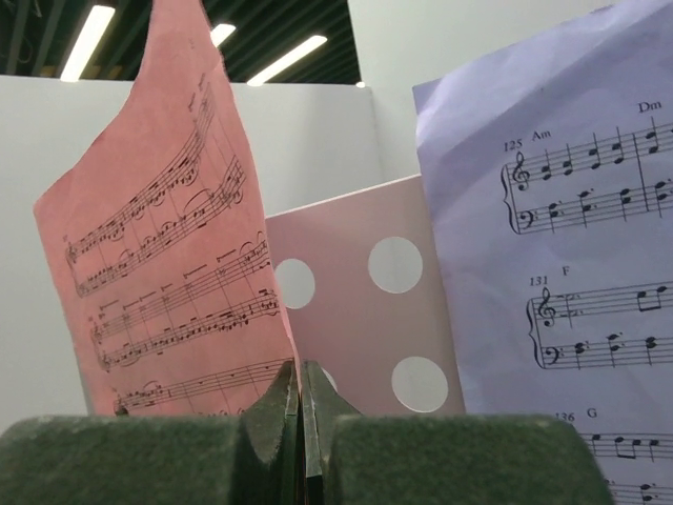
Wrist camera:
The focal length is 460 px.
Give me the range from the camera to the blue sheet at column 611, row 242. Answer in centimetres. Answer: Around 12.9 cm.
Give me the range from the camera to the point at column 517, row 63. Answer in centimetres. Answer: Around 13.7 cm.
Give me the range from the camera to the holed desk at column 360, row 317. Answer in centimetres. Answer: Around 17.3 cm.
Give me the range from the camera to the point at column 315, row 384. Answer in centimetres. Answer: Around 11.2 cm.
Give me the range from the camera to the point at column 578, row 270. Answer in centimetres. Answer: Around 13.3 cm.
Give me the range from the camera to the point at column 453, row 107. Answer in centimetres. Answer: Around 14.7 cm.
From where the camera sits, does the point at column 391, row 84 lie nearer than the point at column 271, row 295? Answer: no
